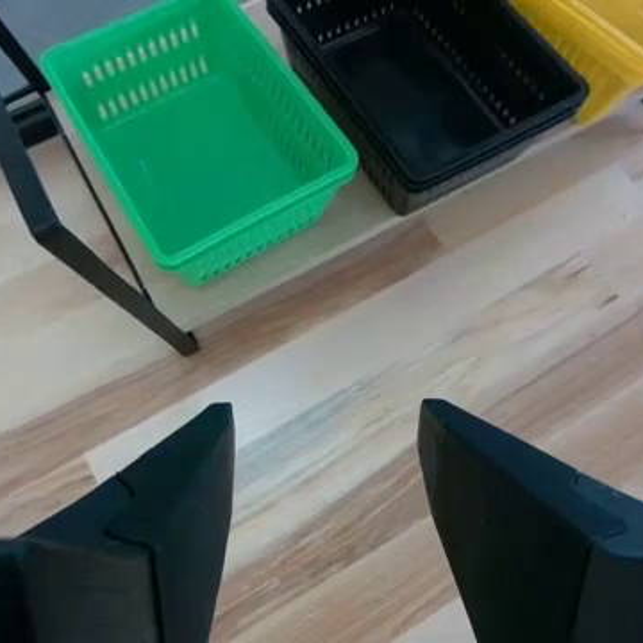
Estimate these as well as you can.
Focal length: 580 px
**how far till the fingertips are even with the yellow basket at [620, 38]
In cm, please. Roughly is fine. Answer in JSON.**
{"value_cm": 25}

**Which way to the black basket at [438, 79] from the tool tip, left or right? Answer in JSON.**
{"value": "right"}

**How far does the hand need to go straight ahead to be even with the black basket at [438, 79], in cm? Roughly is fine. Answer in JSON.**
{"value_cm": 32}

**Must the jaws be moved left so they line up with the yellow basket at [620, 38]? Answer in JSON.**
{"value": false}

